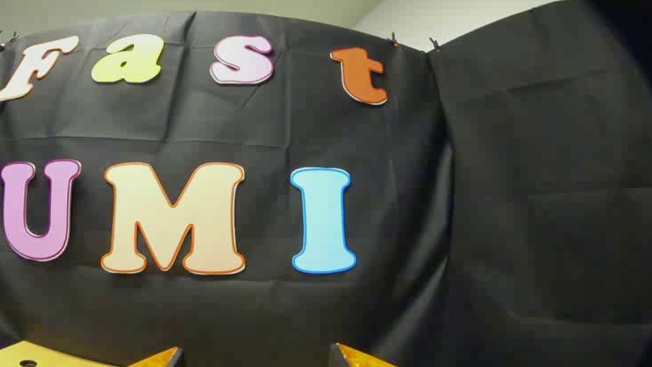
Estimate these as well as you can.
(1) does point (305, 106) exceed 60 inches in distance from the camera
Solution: nope
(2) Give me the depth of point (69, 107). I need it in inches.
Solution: 20.7
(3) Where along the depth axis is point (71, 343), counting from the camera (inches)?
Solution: 15.8
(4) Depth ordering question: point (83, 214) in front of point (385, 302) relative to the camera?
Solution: yep
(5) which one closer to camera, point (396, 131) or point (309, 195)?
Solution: point (309, 195)
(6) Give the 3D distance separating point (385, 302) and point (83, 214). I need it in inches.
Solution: 33.9
